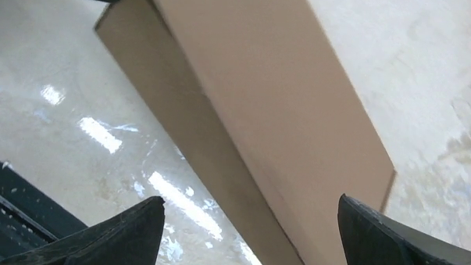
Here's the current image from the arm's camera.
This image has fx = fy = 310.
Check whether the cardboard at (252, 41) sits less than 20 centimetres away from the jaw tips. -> Yes.
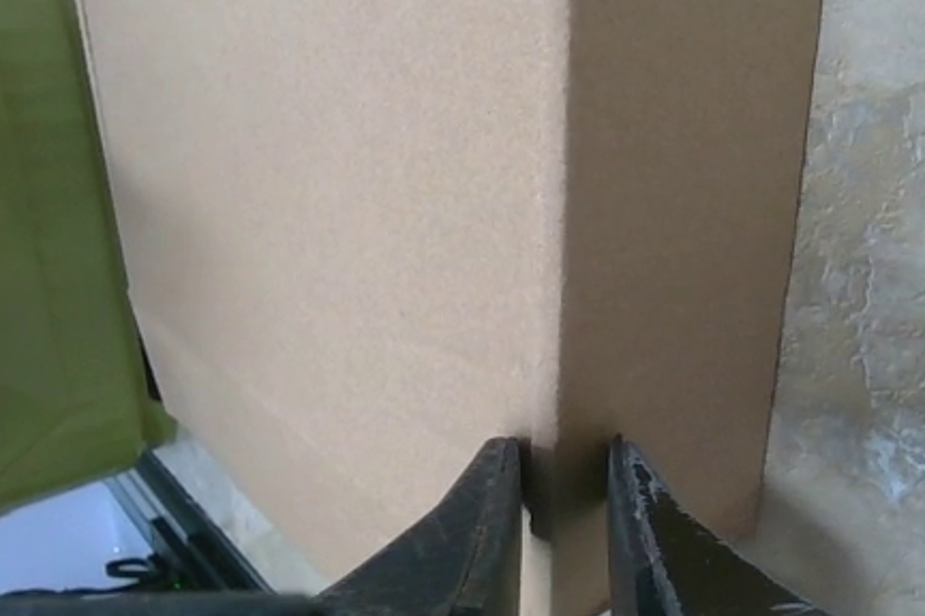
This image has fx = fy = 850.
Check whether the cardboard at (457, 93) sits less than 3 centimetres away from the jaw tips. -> No.
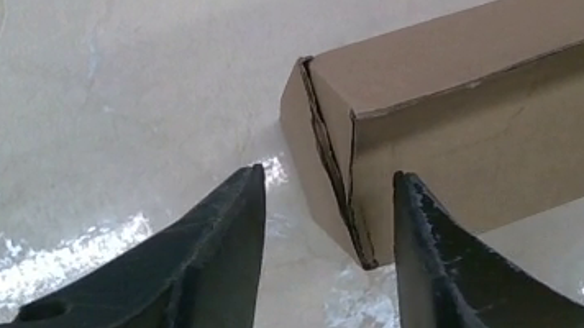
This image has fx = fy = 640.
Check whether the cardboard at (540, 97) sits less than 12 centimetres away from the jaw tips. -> Yes.
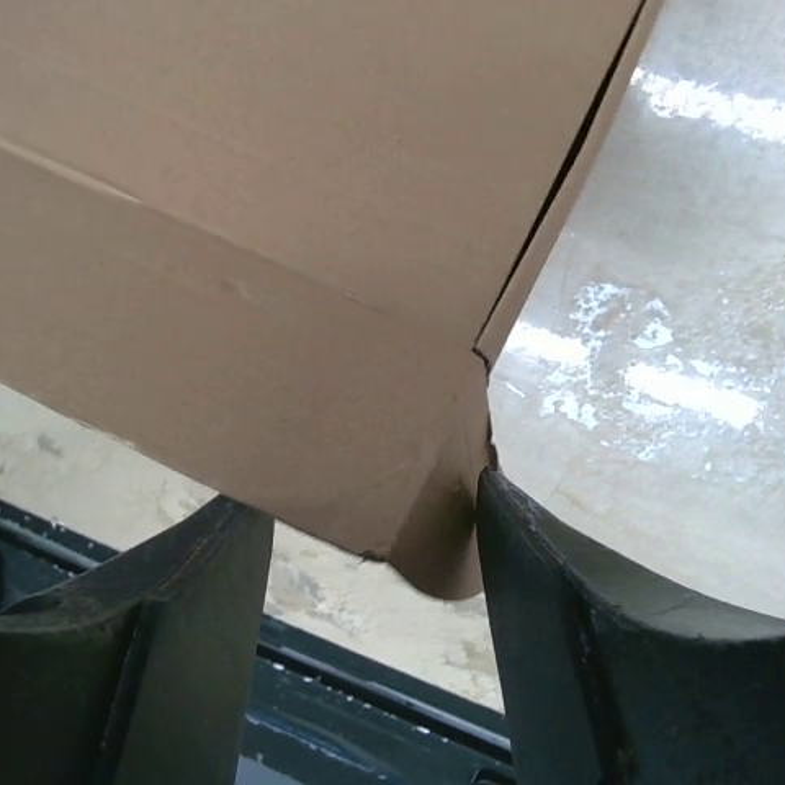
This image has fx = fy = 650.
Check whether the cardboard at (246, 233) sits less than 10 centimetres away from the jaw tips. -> Yes.
